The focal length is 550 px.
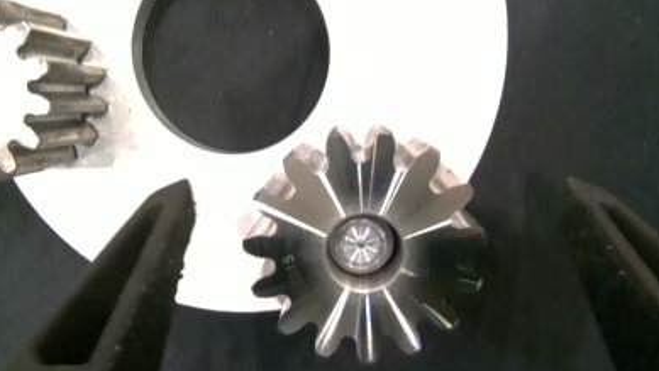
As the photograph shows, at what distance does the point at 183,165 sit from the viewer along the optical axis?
147 millimetres

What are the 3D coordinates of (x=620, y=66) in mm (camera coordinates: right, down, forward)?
(73, -30, 141)

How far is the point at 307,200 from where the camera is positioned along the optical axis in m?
0.11

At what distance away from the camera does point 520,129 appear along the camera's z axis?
0.14 metres

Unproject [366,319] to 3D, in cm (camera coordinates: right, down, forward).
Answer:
(0.8, 2.9, 11.6)

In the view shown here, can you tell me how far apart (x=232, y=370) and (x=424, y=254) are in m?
0.08

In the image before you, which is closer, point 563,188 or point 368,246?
point 368,246

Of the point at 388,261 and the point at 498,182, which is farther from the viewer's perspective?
the point at 498,182

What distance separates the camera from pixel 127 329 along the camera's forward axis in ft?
0.27

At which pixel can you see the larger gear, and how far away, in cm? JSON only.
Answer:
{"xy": [363, 246], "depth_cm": 11.5}

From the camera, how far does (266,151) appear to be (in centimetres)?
14.5

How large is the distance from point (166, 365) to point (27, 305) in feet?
0.15

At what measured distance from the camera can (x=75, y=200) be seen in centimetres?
15.0

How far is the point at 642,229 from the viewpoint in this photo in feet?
0.35

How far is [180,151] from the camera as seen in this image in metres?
0.15

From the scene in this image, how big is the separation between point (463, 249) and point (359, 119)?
46 millimetres

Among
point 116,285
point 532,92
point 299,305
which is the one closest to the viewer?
point 116,285

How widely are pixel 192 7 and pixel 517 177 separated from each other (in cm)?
9.6
